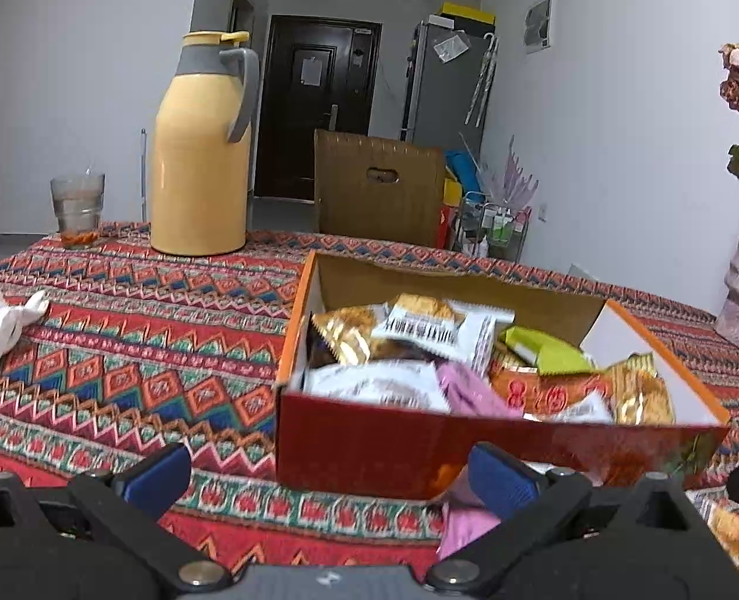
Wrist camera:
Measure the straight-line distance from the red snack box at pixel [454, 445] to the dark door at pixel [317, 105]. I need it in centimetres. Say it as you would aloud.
four hundred seventy-six centimetres

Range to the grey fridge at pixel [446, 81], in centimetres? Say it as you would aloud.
two hundred seventy-five centimetres

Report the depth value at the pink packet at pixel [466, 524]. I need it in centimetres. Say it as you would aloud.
twenty centimetres

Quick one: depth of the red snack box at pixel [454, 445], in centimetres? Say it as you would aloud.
twenty-one centimetres

